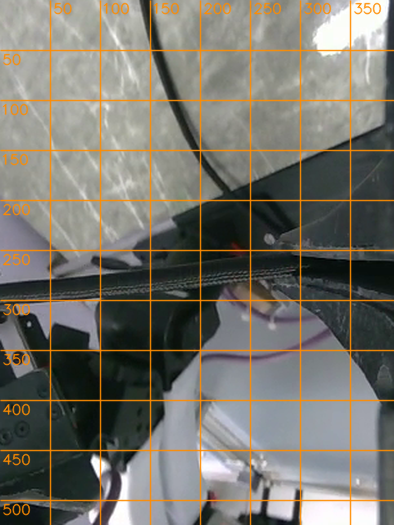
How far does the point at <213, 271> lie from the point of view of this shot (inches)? 4.9 inches.
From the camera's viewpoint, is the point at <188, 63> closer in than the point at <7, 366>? No.
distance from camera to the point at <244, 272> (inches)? 4.9 inches.
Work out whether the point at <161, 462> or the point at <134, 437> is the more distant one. The point at <161, 462>.
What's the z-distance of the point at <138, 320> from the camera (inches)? 15.6 inches.
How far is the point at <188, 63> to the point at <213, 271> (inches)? 10.9 inches.
